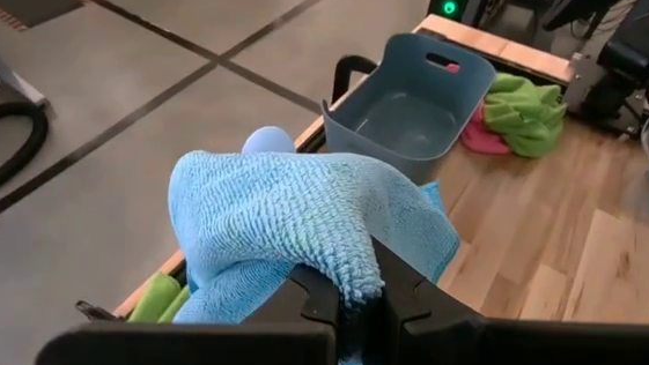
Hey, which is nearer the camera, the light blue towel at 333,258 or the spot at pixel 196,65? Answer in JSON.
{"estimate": "light blue towel at 333,258"}
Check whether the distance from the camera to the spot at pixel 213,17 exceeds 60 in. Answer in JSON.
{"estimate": true}
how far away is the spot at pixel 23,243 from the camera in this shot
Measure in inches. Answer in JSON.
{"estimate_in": 56.6}
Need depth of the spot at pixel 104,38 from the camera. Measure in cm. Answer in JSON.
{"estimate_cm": 236.9}
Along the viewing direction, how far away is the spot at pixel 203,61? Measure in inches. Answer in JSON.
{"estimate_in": 89.0}
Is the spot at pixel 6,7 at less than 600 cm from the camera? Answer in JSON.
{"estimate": true}
